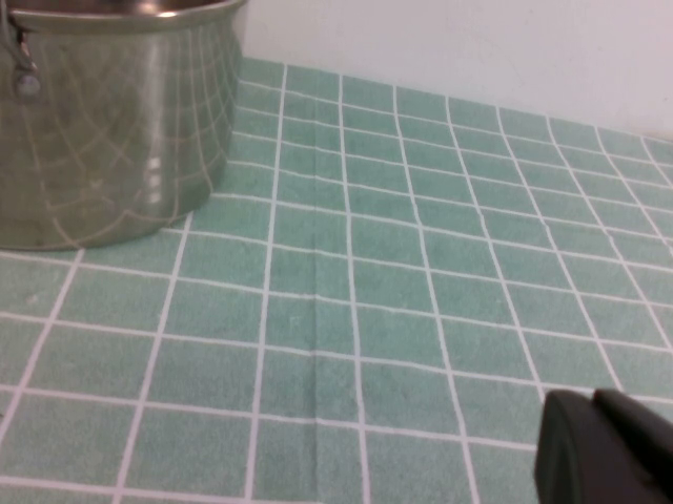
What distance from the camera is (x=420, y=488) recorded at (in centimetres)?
28.2

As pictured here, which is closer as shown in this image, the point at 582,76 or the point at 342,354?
the point at 342,354

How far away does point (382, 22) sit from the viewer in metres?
0.546

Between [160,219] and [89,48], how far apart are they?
0.372ft

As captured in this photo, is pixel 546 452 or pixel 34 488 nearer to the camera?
pixel 546 452

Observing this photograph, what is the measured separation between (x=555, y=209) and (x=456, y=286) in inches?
5.75

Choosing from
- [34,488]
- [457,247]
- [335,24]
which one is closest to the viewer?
[34,488]

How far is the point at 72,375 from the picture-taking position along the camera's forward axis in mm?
280

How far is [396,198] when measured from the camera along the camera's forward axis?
0.449m

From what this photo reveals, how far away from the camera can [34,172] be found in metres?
0.296

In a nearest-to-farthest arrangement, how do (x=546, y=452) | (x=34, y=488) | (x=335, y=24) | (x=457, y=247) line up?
1. (x=546, y=452)
2. (x=34, y=488)
3. (x=457, y=247)
4. (x=335, y=24)

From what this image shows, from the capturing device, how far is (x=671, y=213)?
530 millimetres

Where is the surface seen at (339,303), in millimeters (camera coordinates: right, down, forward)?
(3, 21, 355)

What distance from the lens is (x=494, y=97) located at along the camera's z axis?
59.8 centimetres

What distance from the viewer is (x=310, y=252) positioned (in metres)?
0.383

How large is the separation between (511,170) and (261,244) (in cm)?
24.3

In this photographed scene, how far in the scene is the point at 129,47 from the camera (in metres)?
0.273

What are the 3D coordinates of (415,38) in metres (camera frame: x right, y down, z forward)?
(0.071, -0.198, 0.556)

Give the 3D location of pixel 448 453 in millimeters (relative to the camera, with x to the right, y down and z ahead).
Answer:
(53, 88, 299)

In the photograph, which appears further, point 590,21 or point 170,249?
point 590,21

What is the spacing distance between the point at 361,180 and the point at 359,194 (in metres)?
0.019

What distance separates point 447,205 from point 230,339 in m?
0.210

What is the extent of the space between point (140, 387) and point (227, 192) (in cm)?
15.9
